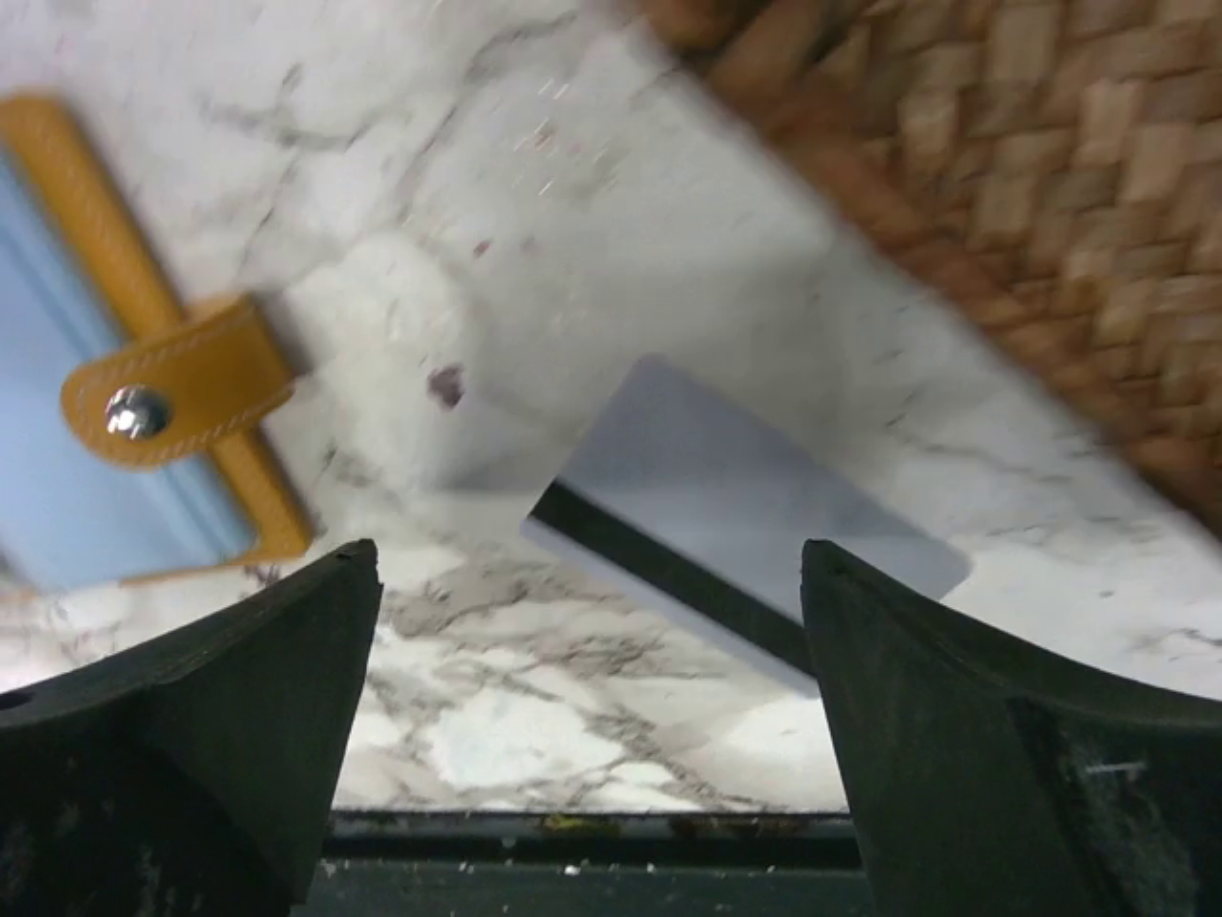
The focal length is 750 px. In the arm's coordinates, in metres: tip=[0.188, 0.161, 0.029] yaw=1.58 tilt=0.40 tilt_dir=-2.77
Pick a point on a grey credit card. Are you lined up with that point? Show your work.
Grey credit card: at (684, 501)
Spot straight below the gripper: (603, 511)
Offset right in the picture ≈ 0.018 m
Offset up in the picture ≈ 0.004 m
Picture right, in the arm's axes = (cos(yaw), sin(yaw)) = (cos(1.58), sin(1.58)) = (-0.009, 1.000)
Picture up, in the arm's axes = (-sin(yaw), cos(yaw)) = (-1.000, -0.009)
Move = offset right × picture right + offset up × picture up = 0.018 × (-0.009, 1.000) + 0.004 × (-1.000, -0.009) = (-0.004, 0.018) m
New position = tip + move = (0.188, 0.161) + (-0.004, 0.018) = (0.184, 0.179) m
Distance to move = √((-0.004)² + 0.018²) = 0.018 m
Lined up (within 0.02 m)? 0.018 < 0.02, so yes
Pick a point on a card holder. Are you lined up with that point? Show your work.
Card holder: at (138, 467)
Spot straight below the gripper: (603, 511)
Offset right in the picture ≈ -0.080 m
Offset up in the picture ≈ 0.025 m
Picture right, in the arm's axes = (cos(yaw), sin(yaw)) = (cos(1.58), sin(1.58)) = (-0.009, 1.000)
Picture up, in the arm's axes = (-sin(yaw), cos(yaw)) = (-1.000, -0.009)
Move = offset right × picture right + offset up × picture up = -0.080 × (-0.009, 1.000) + 0.025 × (-1.000, -0.009) = (-0.024, -0.080) m
New position = tip + move = (0.188, 0.161) + (-0.024, -0.080) = (0.164, 0.081) m
Distance to move = √((-0.024)² + (-0.080)²) = 0.084 m
Lined up (within 0.02 m)? 0.084 ≥ 0.02, so no
